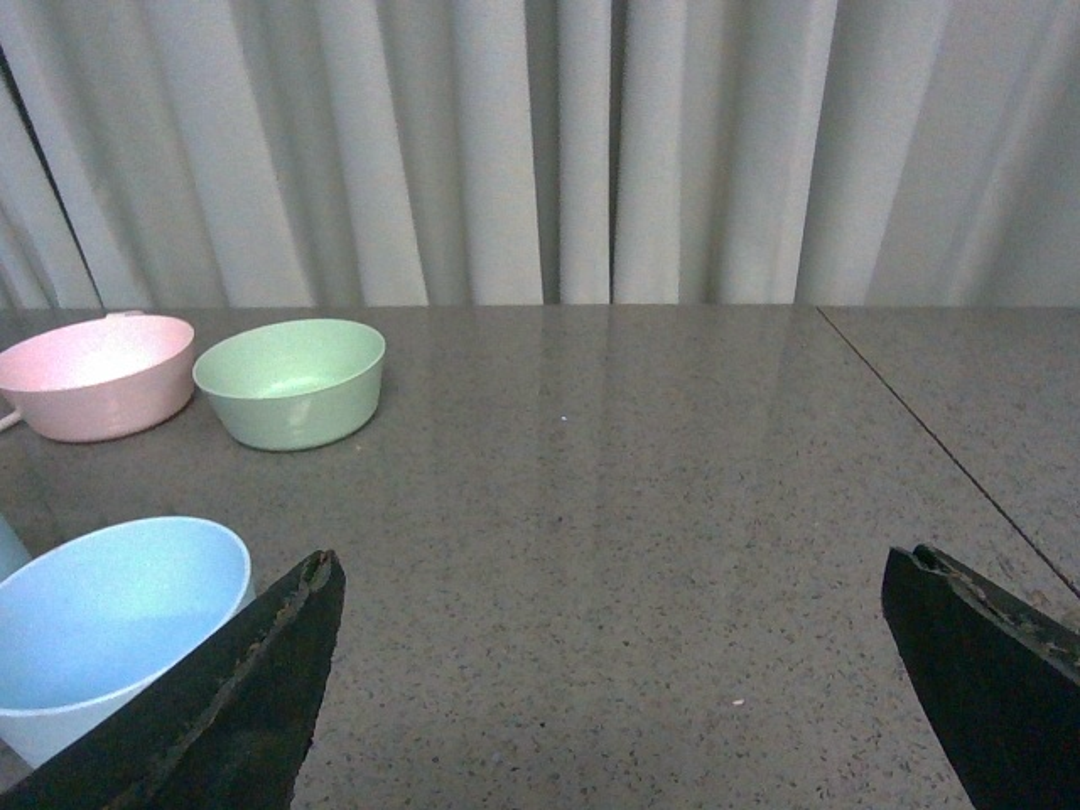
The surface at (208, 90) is 187 mm above the table.
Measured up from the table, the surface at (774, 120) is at 162 mm.
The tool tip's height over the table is 153 mm.
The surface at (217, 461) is 0 mm above the table.
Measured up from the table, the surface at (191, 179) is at 115 mm.
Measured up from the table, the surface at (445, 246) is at 49 mm.
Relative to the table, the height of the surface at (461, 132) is 152 mm.
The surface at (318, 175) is 115 mm above the table.
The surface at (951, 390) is 0 mm above the table.
